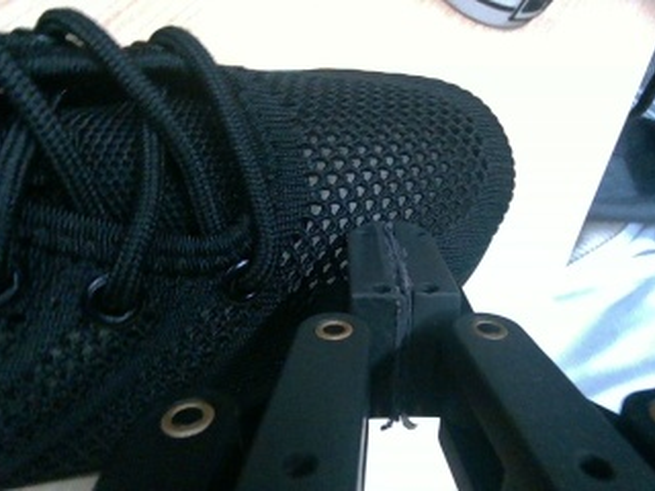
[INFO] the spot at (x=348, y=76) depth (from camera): 13.3 cm.
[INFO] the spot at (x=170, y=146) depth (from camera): 10.3 cm.
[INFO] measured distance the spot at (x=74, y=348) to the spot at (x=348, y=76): 10.2 cm.
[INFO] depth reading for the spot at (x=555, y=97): 21.1 cm.
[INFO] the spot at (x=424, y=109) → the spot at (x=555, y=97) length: 11.9 cm.
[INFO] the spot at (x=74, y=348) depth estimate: 9.9 cm.
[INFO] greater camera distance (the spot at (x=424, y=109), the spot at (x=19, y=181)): The spot at (x=424, y=109).
